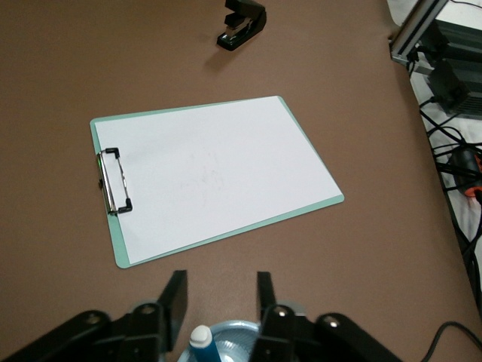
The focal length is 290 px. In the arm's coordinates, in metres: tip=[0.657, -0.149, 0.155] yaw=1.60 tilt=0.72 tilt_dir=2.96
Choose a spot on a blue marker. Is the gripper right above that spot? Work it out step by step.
Blue marker: at (203, 346)
Where the gripper would land: (204, 326)
Offset right in the image ≈ -0.008 m
Offset up in the image ≈ -0.026 m
Image right, in the arm's axes = (cos(yaw), sin(yaw)) = (cos(1.60), sin(1.60)) = (-0.029, 1.000)
Image up, in the arm's axes = (-sin(yaw), cos(yaw)) = (-1.000, -0.029)
Move = offset right · image right + offset up · image up = -0.008 · (-0.029, 1.000) + (-0.026) · (-1.000, -0.029) = (0.026, -0.007) m
Goal = tip + move = (0.657, -0.149) + (0.026, -0.007) = (0.683, -0.156) m
Length of the move = √(0.026² + (-0.007)²) = 0.027 m
Lined up (within 0.02 m)? 0.027 ≥ 0.02, so no
